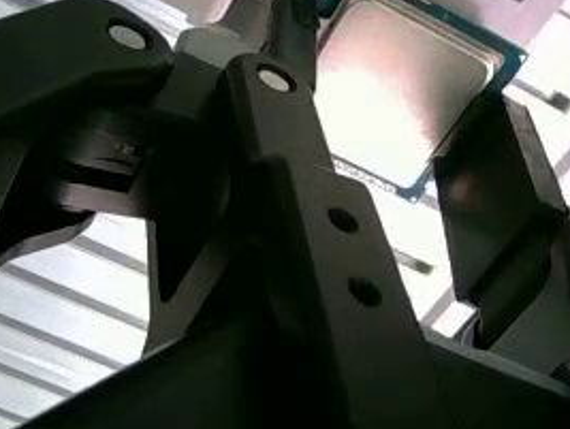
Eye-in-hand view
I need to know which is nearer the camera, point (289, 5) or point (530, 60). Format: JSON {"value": "point (289, 5)"}
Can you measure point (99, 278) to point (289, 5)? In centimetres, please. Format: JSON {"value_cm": 36}
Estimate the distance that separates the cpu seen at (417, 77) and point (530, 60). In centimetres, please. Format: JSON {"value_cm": 25}
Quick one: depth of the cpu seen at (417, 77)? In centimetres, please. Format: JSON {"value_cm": 15}
